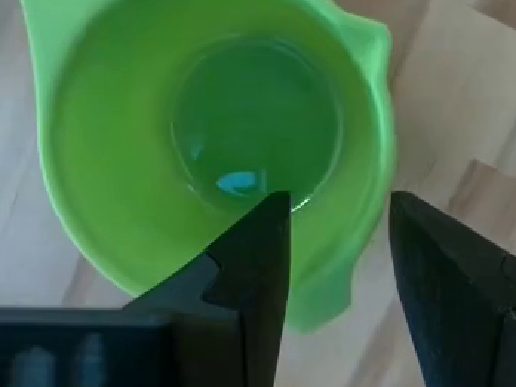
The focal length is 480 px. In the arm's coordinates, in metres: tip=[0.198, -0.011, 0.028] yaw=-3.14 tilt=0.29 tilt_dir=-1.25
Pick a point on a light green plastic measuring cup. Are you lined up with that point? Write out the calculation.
Light green plastic measuring cup: at (215, 104)
Where the gripper would land: (348, 181)
Gap right in the picture ≈ -0.040 m
Gap up in the picture ≈ 0.025 m
Picture right, in the arm's axes = (cos(yaw), sin(yaw)) = (cos(-3.14), sin(-3.14)) = (-1.000, -0.002)
Picture up, in the arm's axes = (-sin(yaw), cos(yaw)) = (0.002, -1.000)
Move = gap right × picture right + gap up × picture up = -0.040 × (-1.000, -0.002) + 0.025 × (0.002, -1.000) = (0.040, -0.025) m
New position = tip + move = (0.198, -0.011) + (0.040, -0.025) = (0.238, -0.036) m
Length of the move = √(0.040² + (-0.025)²) = 0.047 m
Lined up (within 0.02 m)? 0.047 ≥ 0.02, so no
